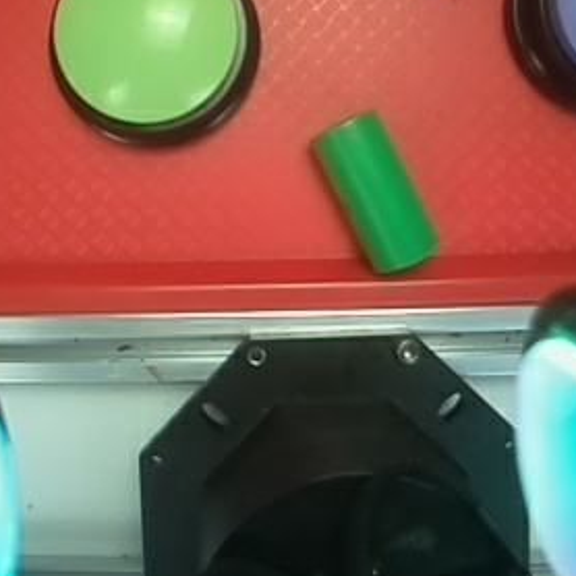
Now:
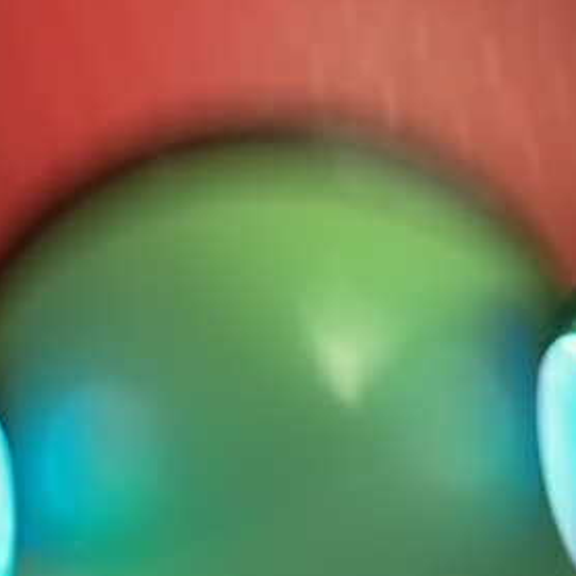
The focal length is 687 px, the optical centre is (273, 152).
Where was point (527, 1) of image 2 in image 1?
out of view
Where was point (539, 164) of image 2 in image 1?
out of view
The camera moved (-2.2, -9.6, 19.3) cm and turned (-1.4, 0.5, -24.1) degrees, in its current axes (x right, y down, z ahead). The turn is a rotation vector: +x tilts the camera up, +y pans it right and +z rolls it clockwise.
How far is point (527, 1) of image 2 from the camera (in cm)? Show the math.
Same point in image 1: out of view, so can't triangulate
Depth ≈ 10.3 cm
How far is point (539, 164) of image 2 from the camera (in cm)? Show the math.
Same point in image 1: out of view, so can't triangulate
Depth ≈ 10.3 cm
